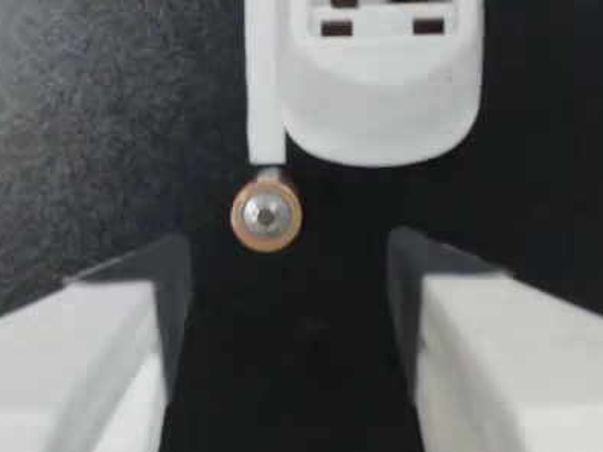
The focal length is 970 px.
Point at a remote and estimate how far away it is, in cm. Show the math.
Position in the image: (373, 87)
Edge pixels: (247, 28), (483, 28)
Size in the image = 483 - 247 = 236 px
Real size ≈ 5.7 cm
Depth = focal length × real size / size in the image = 970 × 5.7 / 236 = 23.4 cm
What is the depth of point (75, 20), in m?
0.23
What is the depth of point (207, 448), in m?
0.25
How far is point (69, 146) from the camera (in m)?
0.24
